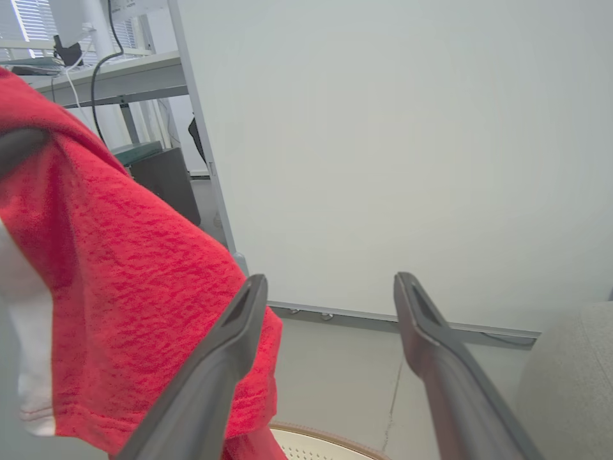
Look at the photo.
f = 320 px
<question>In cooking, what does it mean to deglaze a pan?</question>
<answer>It means adding liquid to a hot pan to loosen and dissolve the browned bits stuck to the bottom.</answer>
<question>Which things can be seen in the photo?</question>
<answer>Red and white fabric, two gripper fingers, a large white panel, a desk with cables, a grey rounded object and the rim of a round, light-coloured item are in view.</answer>
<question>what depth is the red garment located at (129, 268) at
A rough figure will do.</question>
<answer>About 14 cm.</answer>
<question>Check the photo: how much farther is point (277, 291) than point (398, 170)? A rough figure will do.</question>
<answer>Looks like 28 cm.</answer>
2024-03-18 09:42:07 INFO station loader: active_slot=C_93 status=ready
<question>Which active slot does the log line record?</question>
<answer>The active slot recorded is C_93.</answer>
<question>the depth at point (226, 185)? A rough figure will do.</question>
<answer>The depth is 85 cm.</answer>
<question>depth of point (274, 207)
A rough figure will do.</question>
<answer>It's 83 cm away.</answer>
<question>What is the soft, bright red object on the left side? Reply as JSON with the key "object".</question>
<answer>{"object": "red cloth"}</answer>
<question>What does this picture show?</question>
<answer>A gripper's two dark fingers reach into an office-like room, with red fabric hanging on the left and a large white panel behind.</answer>
